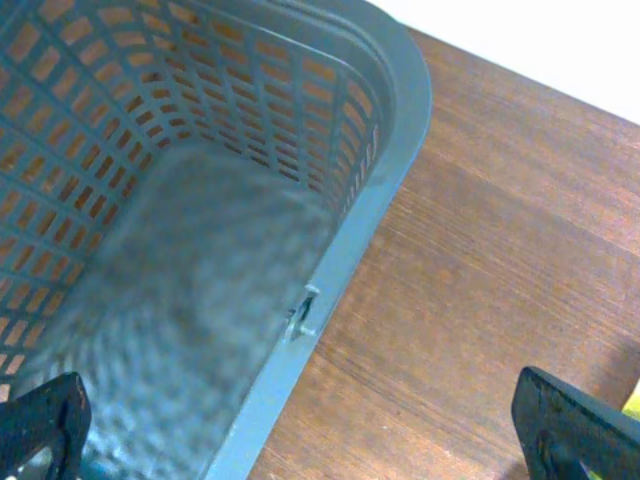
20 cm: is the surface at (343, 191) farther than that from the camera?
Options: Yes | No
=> Yes
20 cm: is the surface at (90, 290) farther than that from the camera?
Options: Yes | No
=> Yes
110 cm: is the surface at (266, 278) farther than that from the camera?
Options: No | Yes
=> No
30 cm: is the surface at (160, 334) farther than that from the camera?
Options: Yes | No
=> Yes
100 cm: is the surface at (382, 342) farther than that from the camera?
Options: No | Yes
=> No
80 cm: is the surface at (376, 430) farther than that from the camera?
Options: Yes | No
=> No
